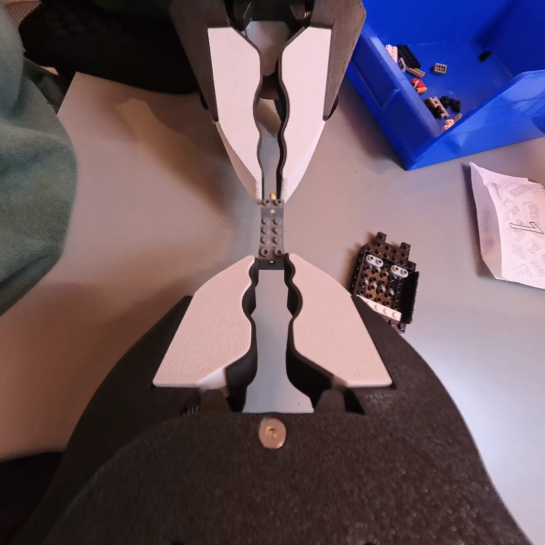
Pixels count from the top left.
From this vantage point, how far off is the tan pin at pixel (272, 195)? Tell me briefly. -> Somewhere near 6.2 inches.
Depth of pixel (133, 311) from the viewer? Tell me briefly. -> Maybe 6.4 inches.
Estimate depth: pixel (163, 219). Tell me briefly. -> It's about 7.4 inches away.
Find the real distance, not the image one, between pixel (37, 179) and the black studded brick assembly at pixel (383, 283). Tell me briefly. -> That's roughly 10.6 inches.
